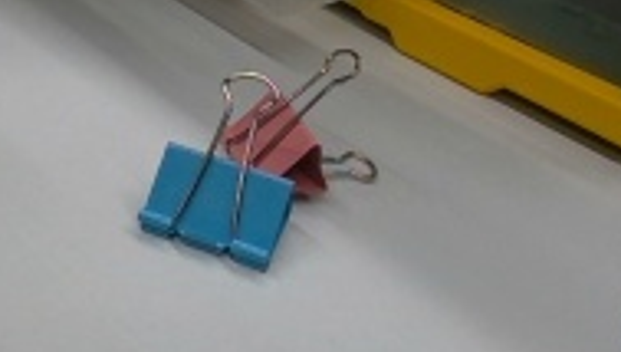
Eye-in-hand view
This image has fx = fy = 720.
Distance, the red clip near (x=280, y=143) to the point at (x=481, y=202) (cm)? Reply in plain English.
Between the red clip near (x=280, y=143) and the point at (x=481, y=202), the distance is 7.8 cm.
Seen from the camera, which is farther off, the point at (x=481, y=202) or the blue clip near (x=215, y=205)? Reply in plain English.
Of the pair the point at (x=481, y=202) and the blue clip near (x=215, y=205), the one farther out is the point at (x=481, y=202).
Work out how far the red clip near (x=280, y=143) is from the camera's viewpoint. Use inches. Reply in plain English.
From the viewpoint of this photo, the red clip near (x=280, y=143) is 9.4 in away.
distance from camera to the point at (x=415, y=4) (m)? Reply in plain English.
The point at (x=415, y=4) sits 0.345 m from the camera.
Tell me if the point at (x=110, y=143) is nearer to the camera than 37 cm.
yes
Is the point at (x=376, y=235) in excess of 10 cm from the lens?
yes
